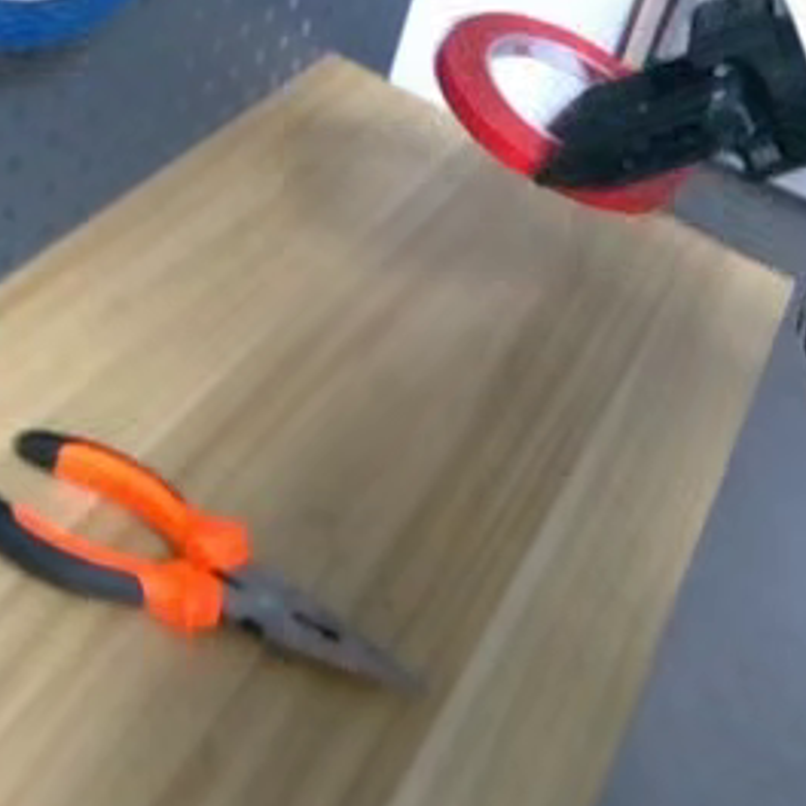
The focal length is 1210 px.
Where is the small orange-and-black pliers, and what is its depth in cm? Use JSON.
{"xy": [206, 587], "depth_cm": 38.3}
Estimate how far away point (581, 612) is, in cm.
42.8
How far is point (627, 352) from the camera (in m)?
0.55
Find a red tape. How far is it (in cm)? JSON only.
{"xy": [477, 41], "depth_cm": 49.8}
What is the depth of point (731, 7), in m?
0.43
